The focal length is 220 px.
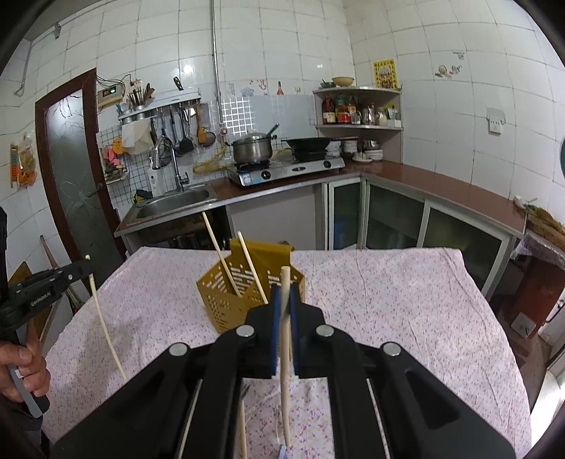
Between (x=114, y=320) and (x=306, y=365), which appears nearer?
(x=306, y=365)

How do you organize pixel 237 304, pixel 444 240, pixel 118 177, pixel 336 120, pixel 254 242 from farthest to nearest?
pixel 336 120, pixel 118 177, pixel 444 240, pixel 254 242, pixel 237 304

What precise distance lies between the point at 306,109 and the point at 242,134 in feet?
1.990

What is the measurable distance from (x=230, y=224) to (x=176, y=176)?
21.53 inches

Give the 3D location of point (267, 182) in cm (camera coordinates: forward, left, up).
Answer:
(120.7, 8.7, 27.9)

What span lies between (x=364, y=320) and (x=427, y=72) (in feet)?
5.813

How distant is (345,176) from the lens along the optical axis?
52.29 inches

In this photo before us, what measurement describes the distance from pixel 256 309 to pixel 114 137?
1676mm

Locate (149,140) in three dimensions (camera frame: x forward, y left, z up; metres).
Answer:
(1.140, 0.875, 0.600)

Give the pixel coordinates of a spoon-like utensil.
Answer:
(283, 451)

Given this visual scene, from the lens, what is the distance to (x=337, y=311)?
0.398 metres

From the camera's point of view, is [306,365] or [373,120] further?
[373,120]

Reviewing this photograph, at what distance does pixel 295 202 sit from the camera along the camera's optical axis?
1.316m

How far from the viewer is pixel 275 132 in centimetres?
160.1

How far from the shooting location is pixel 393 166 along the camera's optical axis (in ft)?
4.891

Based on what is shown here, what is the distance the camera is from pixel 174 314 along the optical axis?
40.6cm

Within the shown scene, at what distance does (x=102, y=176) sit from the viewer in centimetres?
113.4

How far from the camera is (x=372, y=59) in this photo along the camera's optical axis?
1396 millimetres

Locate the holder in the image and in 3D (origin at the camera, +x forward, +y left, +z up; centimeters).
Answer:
(229, 300), at (29.6, 7.7, -9.9)
